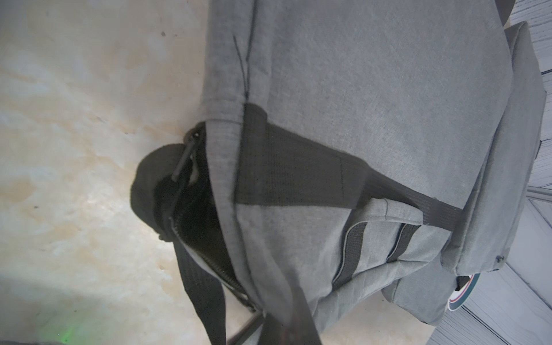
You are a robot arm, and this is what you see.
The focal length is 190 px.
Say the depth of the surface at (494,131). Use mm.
I'd estimate 285 millimeters.
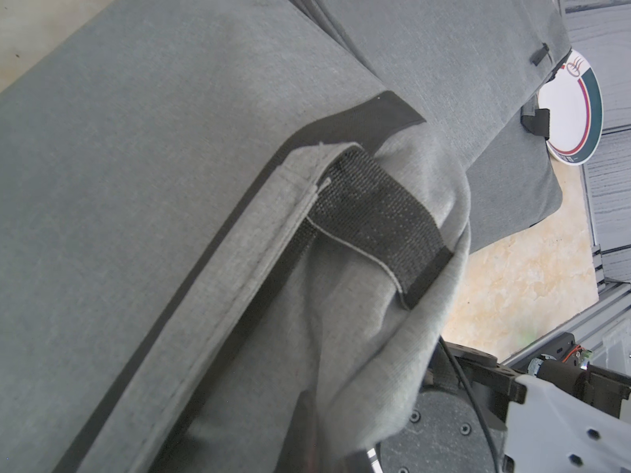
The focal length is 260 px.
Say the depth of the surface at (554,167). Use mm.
I'd estimate 472 millimeters.
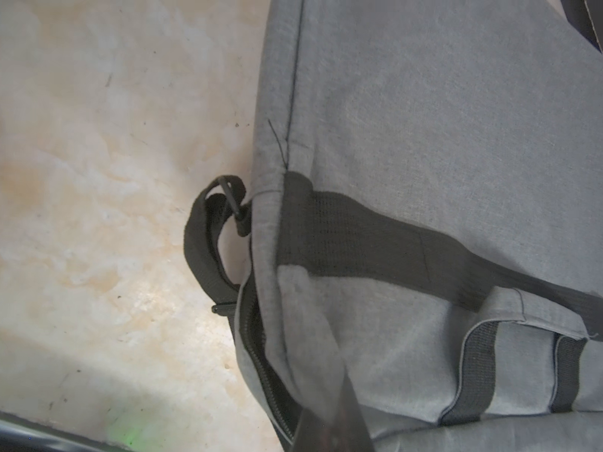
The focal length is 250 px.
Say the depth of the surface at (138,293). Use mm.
I'd estimate 199 millimeters.
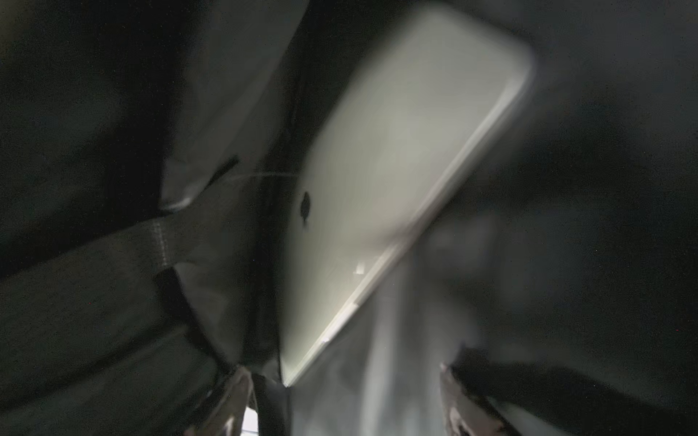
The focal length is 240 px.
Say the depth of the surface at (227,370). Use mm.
I'd estimate 180 millimeters.
